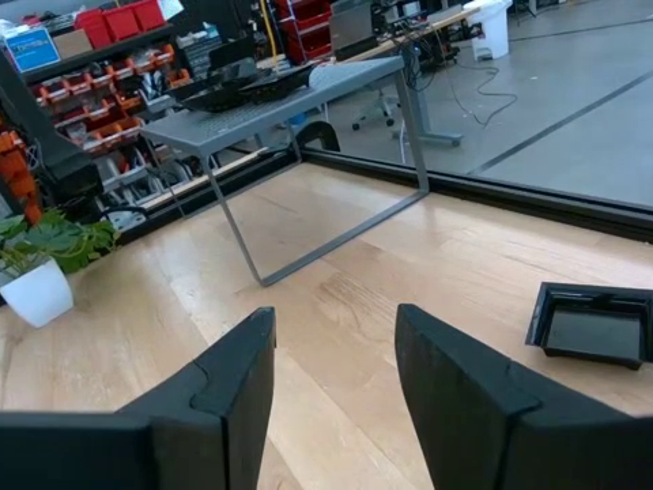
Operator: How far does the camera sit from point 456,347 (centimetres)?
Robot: 8.2 centimetres
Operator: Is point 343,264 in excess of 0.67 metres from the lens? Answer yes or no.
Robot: no
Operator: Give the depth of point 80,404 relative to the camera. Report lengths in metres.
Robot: 0.350 metres
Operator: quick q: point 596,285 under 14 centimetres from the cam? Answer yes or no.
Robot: no
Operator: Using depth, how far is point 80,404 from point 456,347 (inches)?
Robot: 14.6 inches
